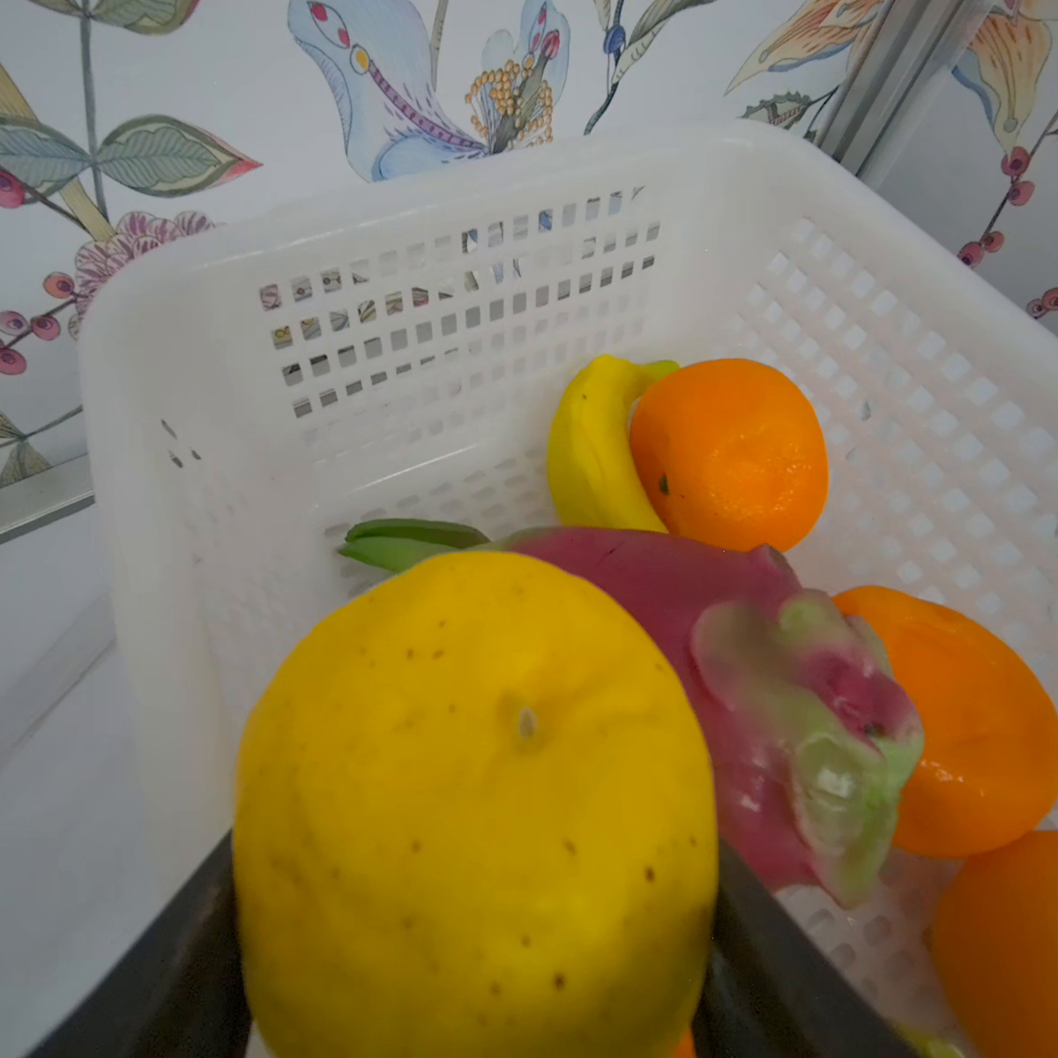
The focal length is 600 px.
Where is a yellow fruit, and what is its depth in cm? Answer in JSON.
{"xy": [478, 799], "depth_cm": 6.7}
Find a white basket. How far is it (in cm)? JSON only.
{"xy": [1019, 497], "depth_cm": 18.8}
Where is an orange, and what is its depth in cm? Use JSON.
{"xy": [725, 435], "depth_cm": 20.1}
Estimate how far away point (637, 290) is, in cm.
26.9
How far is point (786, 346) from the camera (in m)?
0.245
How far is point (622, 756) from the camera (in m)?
0.073
